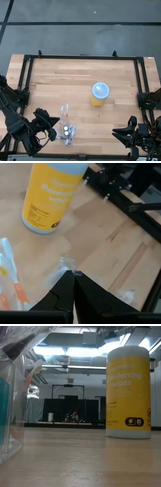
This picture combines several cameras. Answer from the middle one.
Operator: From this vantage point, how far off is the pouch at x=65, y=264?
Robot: About 41.8 cm.
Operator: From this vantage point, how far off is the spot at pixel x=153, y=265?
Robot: About 56.9 cm.
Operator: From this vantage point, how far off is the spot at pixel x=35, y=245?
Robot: About 41.4 cm.
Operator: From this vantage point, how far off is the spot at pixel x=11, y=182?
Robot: About 50.6 cm.
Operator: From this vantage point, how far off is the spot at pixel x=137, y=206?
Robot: About 64.5 cm.
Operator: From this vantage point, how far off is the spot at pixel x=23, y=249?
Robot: About 39.2 cm.
